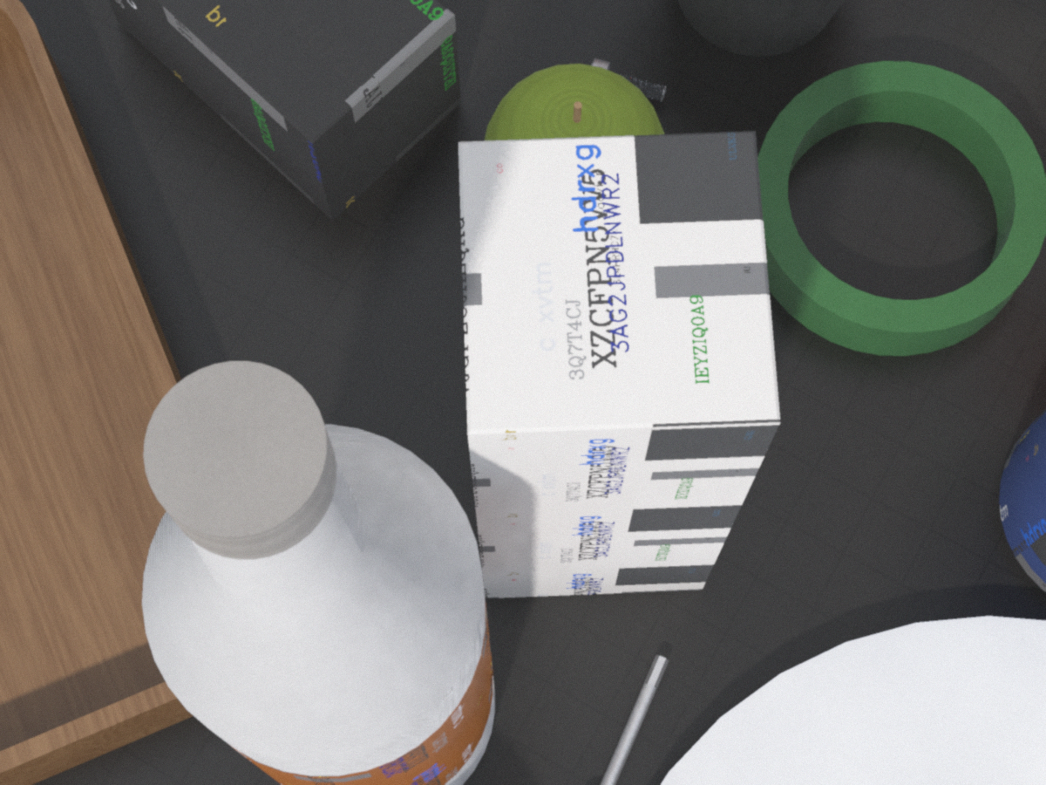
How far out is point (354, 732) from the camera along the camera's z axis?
1.292 feet

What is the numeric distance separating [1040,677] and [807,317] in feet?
0.455

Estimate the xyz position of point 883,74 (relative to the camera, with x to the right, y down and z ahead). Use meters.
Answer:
(0.123, -0.108, 0.628)

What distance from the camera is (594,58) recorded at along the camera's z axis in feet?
2.154

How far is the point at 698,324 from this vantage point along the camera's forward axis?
0.421 meters

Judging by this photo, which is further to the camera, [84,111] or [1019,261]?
[84,111]

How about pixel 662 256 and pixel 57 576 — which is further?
pixel 57 576

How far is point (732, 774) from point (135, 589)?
0.200 metres

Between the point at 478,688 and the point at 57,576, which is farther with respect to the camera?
the point at 57,576

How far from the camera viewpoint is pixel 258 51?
58.6cm

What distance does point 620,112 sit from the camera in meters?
0.591

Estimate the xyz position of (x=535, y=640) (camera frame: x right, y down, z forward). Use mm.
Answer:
(4, 80, 594)

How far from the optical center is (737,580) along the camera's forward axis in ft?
1.969

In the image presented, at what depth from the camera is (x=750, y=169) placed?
1.421 feet

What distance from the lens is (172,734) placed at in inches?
23.04

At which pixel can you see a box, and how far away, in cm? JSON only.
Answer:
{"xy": [613, 357], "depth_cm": 41.9}

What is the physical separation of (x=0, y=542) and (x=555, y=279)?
26.2cm

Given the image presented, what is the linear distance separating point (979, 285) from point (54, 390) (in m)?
0.309
